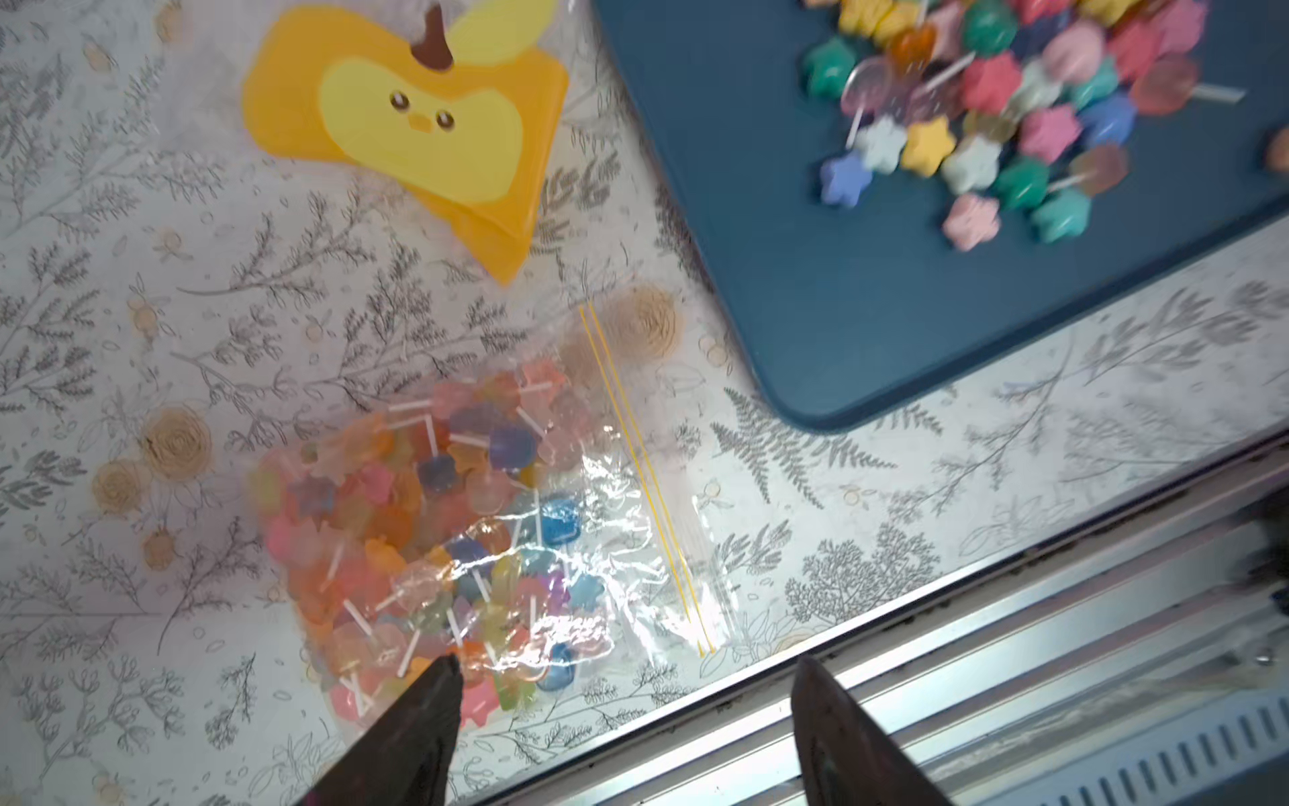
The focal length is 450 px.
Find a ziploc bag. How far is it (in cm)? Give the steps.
Position in the image: (481, 527)
Opposite edges: (289, 594), (676, 469)
Span in pixels = sqrt((676 - 289)^2 + (594 - 469)^2) = 407 px
Physical span ≈ 19.9 cm
Depth = focal length * physical span / span in pixels = 450 * 19.9 / 407 = 22.0 cm
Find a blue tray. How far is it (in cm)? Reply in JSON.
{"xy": [866, 314], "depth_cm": 22.9}
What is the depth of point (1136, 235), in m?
0.225
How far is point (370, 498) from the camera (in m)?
0.224
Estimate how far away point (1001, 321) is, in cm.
22.8
